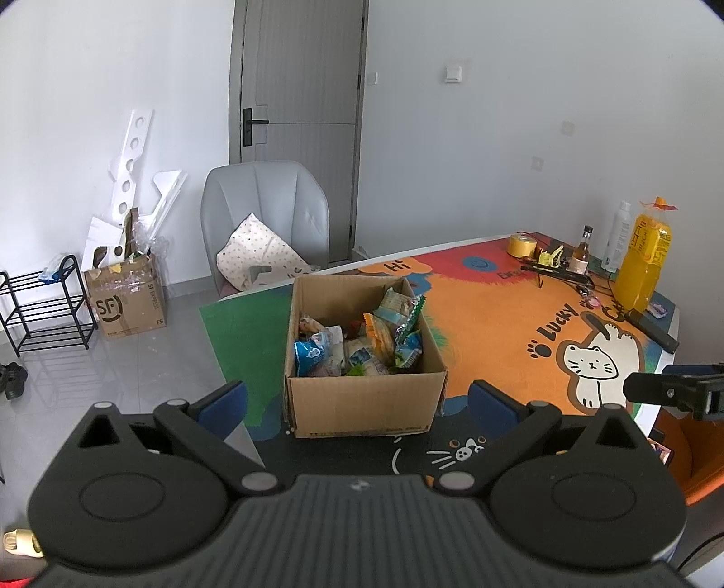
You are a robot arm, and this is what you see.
### which is nearer, the surface at (115, 325) or the surface at (254, 206)
Checking the surface at (115, 325) against the surface at (254, 206), the one with less depth is the surface at (254, 206).

### Depth comparison between the surface at (249, 91) and the surface at (508, 366): which is farther?
From the camera's viewpoint, the farther of the surface at (249, 91) and the surface at (508, 366) is the surface at (249, 91).

### How far back from the lens is the surface at (158, 254)?
The surface at (158, 254) appears at a camera distance of 1.67 m.

### How far into the scene is the surface at (410, 192), counting from the camera?
The range from the camera to the surface at (410, 192) is 1.90 m.

